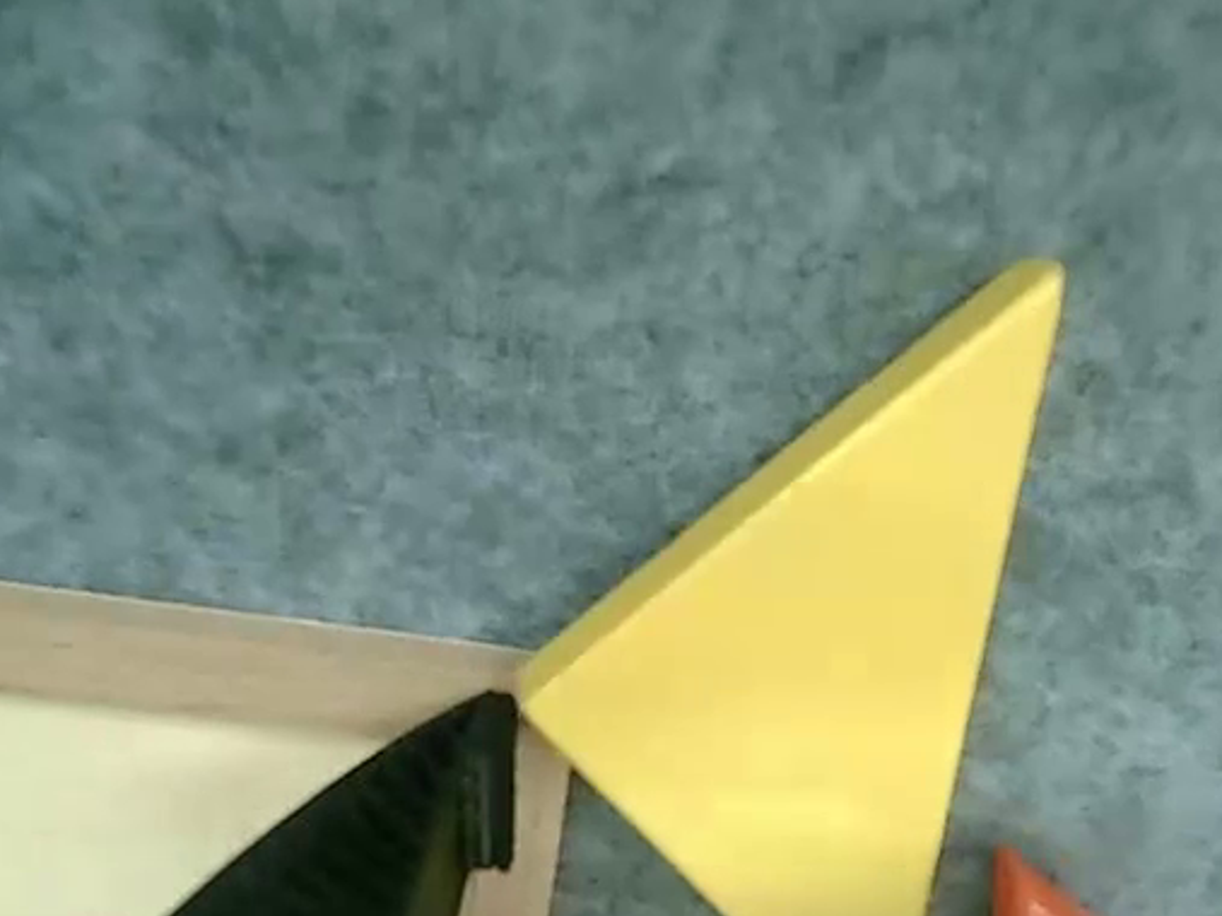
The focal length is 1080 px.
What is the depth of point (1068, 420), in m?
0.115
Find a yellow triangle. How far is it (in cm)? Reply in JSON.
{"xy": [765, 695], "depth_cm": 11.3}
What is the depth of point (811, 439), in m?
0.114
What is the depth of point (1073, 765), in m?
0.127
